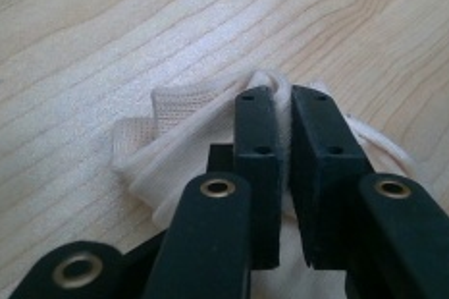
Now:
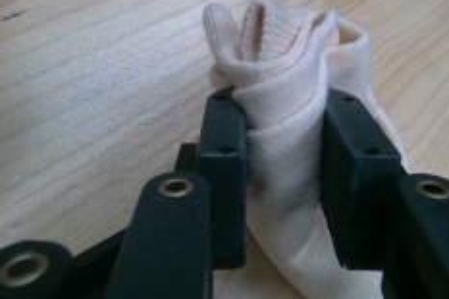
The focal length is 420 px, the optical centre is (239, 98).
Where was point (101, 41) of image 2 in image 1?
[80, 103]
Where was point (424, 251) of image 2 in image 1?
on the gripper
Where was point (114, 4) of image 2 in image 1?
[94, 61]
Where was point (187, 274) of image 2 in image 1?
on the gripper
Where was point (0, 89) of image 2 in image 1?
out of view
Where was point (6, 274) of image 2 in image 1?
on the gripper
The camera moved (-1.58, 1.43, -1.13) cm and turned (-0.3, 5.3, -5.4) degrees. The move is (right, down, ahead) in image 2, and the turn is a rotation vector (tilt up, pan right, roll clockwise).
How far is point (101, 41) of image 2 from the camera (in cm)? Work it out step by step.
Match in image 1: (80, 103)
Lens distortion: small
Corrected for the turn = (80, 103) rotated by (0.3, -5.3, 5.4) degrees = (34, 83)
Parallax in x = 34 - 101 = -67 px
Pixels from centre = 34 - 239 = -205 px
Depth = (focal length * move right - pixels from centre * move ahead) / parallax = (420 * (-1.58) - (-205) * (-1.13)) / (-67) = (-663.6 - 231.65) / (-67) = -895.25 / (-67) = 13.4 cm
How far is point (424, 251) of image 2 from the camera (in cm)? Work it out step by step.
Match in image 1: it moves with the camera, so can't triangulate
Depth by eye: about 5.8 cm
